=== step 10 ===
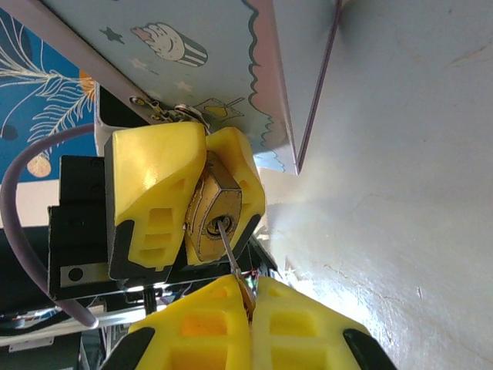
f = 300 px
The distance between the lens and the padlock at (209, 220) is 4 inches.
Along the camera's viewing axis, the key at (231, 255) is 4 inches out.
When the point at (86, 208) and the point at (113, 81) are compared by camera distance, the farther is the point at (86, 208).
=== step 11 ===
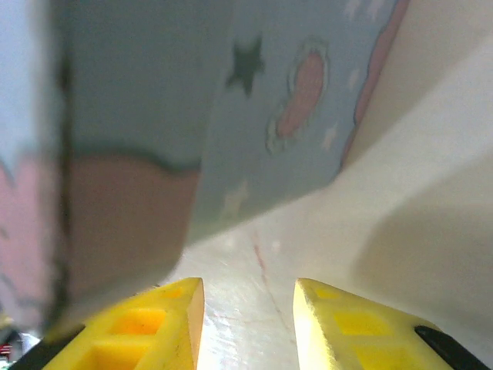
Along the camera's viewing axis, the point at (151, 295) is 3 inches out.
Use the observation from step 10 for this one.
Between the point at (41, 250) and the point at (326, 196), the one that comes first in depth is the point at (41, 250).
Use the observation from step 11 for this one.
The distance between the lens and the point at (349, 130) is 3 inches.
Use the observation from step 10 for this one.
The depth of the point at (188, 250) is 5 inches.
